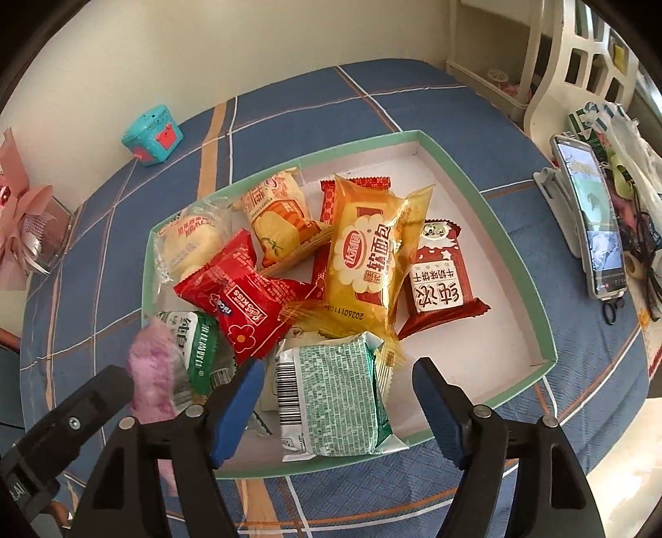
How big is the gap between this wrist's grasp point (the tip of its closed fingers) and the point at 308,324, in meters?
0.03

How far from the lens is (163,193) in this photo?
10.70 inches

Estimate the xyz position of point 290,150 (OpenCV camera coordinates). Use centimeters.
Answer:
(-5.1, -16.0, 25.3)

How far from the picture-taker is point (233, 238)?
0.17 meters

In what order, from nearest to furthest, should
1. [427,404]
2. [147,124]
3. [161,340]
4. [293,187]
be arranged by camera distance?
1. [427,404]
2. [161,340]
3. [293,187]
4. [147,124]

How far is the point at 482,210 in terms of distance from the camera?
168 millimetres

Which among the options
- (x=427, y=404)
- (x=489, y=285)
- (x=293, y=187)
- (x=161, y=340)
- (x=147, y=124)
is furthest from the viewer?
(x=147, y=124)

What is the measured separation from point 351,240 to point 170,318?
141 millimetres

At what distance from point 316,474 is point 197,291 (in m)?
0.15

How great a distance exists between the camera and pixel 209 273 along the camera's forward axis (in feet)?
0.48

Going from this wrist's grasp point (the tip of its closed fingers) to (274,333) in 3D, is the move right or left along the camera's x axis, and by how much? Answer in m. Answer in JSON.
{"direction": "left", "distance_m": 0.039}

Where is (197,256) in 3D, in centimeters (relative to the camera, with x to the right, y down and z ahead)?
(-10.2, -2.6, 16.8)

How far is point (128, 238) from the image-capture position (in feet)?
0.84

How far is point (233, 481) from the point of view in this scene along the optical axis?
144 millimetres

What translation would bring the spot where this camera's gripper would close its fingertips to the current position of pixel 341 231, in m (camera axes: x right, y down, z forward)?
(0.002, -0.068, 0.003)

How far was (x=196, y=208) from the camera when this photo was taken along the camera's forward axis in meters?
0.17

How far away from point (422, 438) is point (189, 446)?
0.397 feet

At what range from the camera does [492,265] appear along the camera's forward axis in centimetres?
17.2

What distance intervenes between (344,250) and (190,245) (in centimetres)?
11.5

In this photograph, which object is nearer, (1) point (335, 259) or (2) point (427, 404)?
(2) point (427, 404)

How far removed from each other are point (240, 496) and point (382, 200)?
0.23 metres

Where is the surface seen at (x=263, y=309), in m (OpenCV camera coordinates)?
(-0.043, 0.011, 0.149)

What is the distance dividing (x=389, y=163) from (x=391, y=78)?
248 mm

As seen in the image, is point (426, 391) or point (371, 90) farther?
point (371, 90)

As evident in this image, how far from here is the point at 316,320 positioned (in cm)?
14.6

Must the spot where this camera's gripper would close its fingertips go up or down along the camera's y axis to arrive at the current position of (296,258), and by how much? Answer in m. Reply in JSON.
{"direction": "up", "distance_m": 0.059}

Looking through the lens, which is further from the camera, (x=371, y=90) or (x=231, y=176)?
(x=371, y=90)
